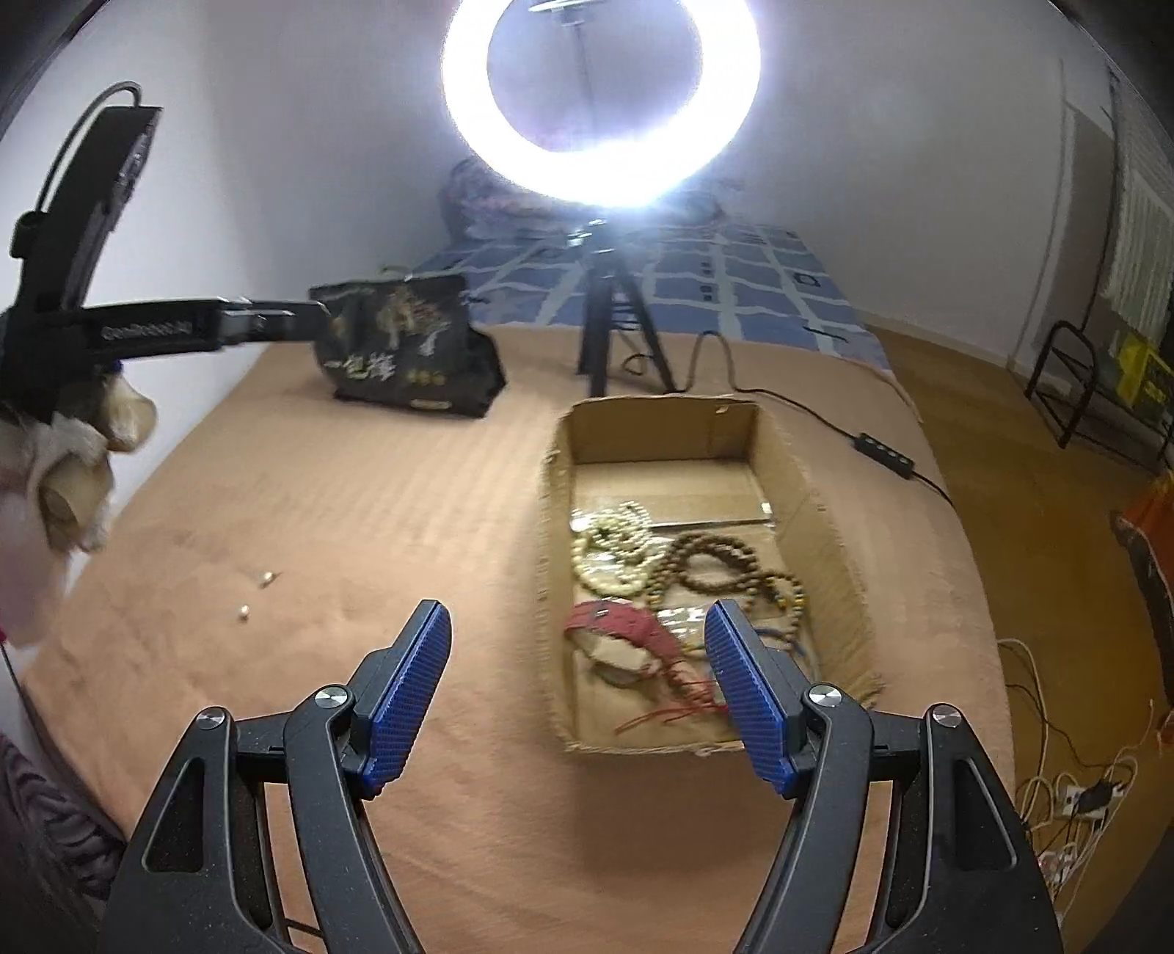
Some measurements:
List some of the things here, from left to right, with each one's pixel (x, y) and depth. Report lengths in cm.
black bag: [409, 343]; 43.4 cm
black tripod: [612, 289]; 37.4 cm
white bead necklace: [623, 533]; 32.7 cm
red bracelet: [638, 627]; 21.5 cm
cardboard box: [722, 464]; 38.1 cm
brown bead bracelet: [783, 588]; 28.7 cm
black inline cable controller: [894, 461]; 37.2 cm

